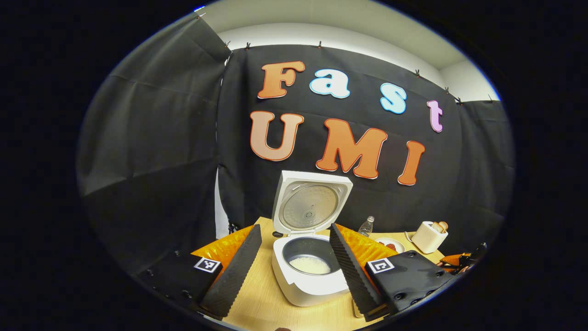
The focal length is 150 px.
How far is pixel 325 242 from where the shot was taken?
0.467 m

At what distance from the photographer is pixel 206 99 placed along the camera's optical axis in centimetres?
67.7

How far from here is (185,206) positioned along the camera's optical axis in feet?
2.042

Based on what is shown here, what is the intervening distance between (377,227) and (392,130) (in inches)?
27.76

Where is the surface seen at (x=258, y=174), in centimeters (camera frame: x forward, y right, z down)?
(91.7, -22.3, 5.6)

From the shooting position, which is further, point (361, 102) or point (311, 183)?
point (361, 102)

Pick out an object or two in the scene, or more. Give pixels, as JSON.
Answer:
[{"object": "wooden table", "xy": [257, 299]}, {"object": "toaster", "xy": [428, 237]}, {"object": "white rice cooker", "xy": [308, 285]}]

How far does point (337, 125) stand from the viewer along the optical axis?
0.732m

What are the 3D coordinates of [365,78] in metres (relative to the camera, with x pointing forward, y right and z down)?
(0.649, 0.435, -0.602)

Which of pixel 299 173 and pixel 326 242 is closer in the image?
pixel 299 173

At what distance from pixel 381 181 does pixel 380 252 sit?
0.802 meters

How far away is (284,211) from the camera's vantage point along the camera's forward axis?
0.429 metres

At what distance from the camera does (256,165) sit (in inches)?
35.63

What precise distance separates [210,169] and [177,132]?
39.2 centimetres

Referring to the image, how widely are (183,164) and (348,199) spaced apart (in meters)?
0.920

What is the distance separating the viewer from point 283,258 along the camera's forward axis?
34.9 cm

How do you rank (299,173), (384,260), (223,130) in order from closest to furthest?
1. (384,260)
2. (299,173)
3. (223,130)

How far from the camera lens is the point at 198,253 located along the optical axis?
0.240 ft
